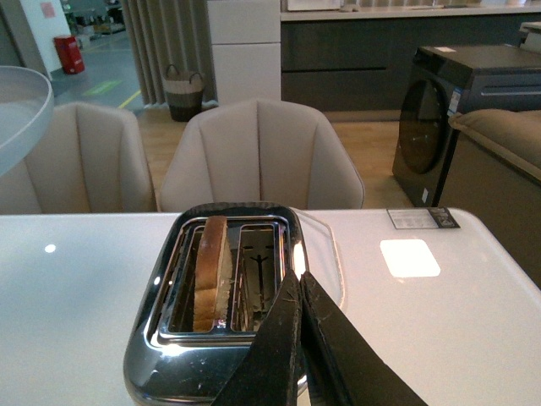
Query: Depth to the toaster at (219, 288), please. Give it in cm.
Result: 29 cm.
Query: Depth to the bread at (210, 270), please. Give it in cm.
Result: 29 cm.
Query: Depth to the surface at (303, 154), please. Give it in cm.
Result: 88 cm.
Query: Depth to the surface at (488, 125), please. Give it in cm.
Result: 135 cm.
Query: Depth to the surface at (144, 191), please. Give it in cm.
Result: 85 cm.
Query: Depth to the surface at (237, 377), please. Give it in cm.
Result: 6 cm.
